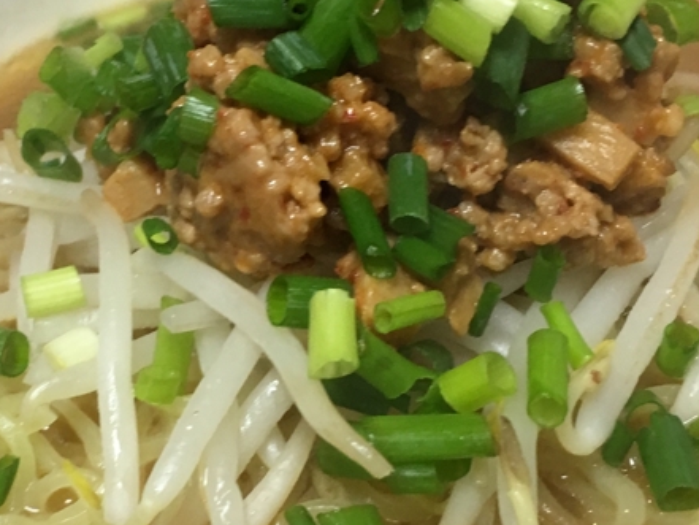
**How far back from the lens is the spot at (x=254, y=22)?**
About 193 mm

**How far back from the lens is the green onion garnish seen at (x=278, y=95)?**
About 189 mm

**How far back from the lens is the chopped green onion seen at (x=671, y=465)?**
About 186 mm

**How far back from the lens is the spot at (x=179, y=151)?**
About 199 mm

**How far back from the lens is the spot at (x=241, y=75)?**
About 190 mm

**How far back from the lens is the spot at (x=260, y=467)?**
About 201 mm

